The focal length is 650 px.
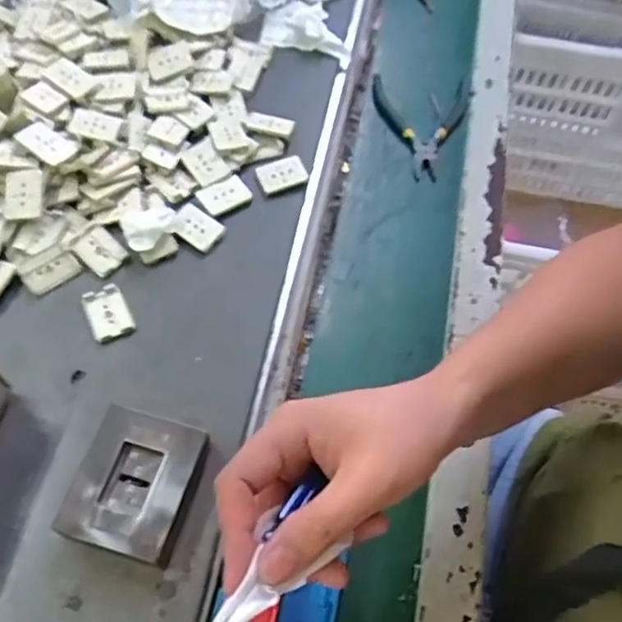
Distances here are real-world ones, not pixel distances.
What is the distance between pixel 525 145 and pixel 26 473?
91.6 cm

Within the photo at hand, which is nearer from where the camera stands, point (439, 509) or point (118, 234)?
point (439, 509)

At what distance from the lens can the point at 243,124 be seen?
1.761ft

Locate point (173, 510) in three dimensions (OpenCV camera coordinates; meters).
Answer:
(-0.079, 0.115, 0.376)

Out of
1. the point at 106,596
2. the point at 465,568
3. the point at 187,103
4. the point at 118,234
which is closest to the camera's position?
the point at 106,596

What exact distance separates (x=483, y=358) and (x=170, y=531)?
0.20 metres

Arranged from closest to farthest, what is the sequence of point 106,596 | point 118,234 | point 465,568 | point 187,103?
1. point 106,596
2. point 465,568
3. point 118,234
4. point 187,103

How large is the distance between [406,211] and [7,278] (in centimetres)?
32.1

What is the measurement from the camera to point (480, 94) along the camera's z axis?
2.115 feet

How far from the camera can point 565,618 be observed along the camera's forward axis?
0.40 m

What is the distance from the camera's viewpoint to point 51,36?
0.55 meters

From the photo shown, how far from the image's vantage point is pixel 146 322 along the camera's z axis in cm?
45.7

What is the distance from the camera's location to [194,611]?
373 mm

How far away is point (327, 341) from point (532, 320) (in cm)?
17.3

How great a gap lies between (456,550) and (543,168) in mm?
829

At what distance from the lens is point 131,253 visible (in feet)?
1.56

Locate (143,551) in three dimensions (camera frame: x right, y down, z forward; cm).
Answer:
(-9.4, 13.5, 36.5)

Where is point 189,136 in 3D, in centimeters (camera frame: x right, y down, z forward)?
(-9.8, -14.2, 52.9)

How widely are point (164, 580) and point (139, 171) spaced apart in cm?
29.5

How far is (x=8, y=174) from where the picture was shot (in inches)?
18.88

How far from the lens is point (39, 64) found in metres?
0.54

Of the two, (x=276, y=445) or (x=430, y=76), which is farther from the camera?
(x=430, y=76)

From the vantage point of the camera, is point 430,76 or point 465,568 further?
point 430,76
